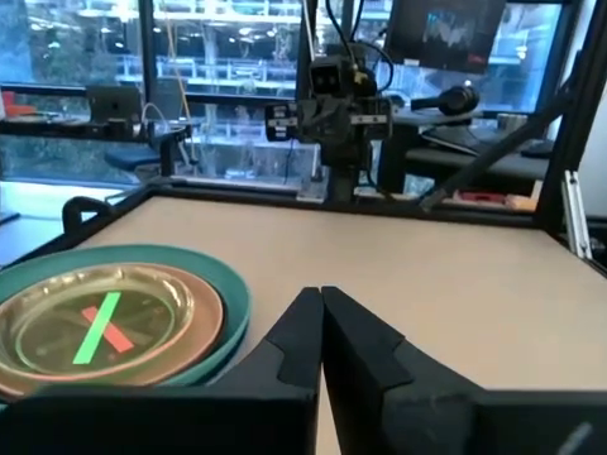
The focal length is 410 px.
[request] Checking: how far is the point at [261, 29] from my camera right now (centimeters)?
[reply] 309 cm
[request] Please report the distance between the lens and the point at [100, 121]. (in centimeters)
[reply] 198 cm
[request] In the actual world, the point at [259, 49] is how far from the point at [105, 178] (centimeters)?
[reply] 164 cm
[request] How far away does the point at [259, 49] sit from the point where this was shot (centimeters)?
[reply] 314 cm
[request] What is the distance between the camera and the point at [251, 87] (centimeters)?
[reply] 322 cm
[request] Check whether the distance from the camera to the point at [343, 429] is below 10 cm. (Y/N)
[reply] Y
